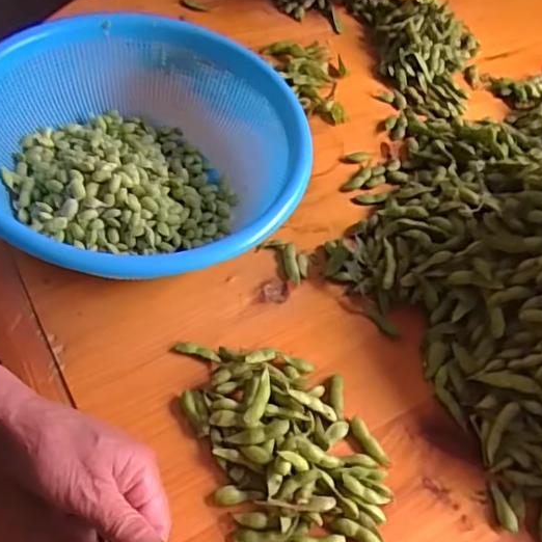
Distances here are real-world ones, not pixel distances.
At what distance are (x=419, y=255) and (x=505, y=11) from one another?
53.2 centimetres

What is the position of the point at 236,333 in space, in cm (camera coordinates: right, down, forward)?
(-2.9, 5.2, 48.0)

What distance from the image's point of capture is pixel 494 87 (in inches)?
29.00

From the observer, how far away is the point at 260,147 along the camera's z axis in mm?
561

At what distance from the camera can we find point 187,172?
534mm

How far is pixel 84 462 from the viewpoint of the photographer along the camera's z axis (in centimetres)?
32.8

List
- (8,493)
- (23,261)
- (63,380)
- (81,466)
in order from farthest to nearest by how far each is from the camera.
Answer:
(23,261)
(63,380)
(8,493)
(81,466)

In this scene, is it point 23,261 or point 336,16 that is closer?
point 23,261

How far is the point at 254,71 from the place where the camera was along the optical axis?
52.9 cm

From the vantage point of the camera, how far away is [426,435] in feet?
1.53

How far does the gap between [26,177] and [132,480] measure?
28.3cm

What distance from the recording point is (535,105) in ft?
2.37

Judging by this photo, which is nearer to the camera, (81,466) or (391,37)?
(81,466)

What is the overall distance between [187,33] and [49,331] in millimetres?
293

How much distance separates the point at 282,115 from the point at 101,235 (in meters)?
0.20

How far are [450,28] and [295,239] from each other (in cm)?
38.7

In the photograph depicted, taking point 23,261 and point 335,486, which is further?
point 23,261

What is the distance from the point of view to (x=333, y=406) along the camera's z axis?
0.46 meters

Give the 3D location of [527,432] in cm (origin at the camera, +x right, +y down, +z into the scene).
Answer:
(19.8, 12.5, 45.5)

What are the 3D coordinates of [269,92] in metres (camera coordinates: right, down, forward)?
(-0.002, -0.160, 0.527)

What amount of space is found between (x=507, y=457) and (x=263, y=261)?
25.4 centimetres

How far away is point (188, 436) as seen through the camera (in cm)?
42.6

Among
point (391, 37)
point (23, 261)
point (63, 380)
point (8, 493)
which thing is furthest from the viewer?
point (391, 37)
